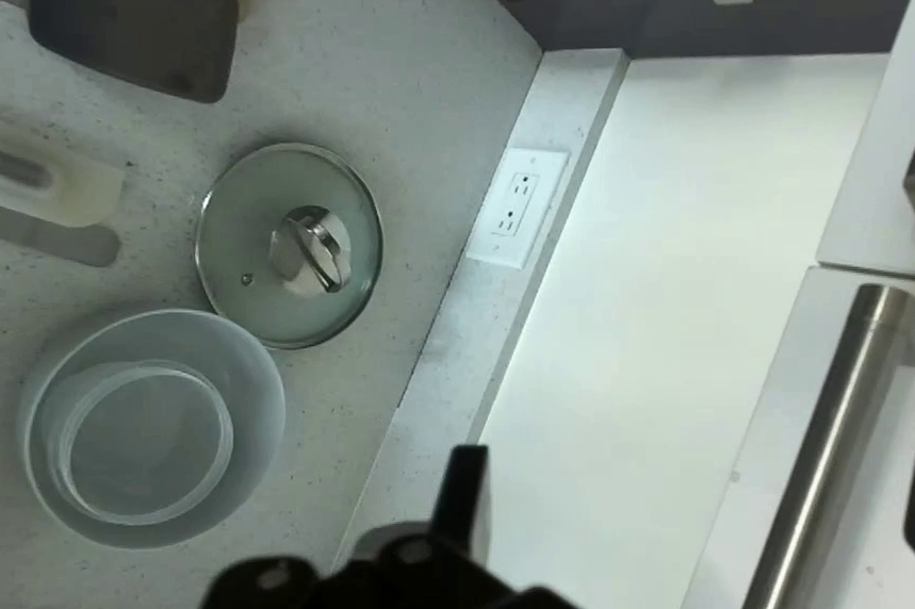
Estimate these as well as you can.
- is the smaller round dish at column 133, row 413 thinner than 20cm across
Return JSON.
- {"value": true}
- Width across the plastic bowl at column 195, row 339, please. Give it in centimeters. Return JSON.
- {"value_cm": 18.3}
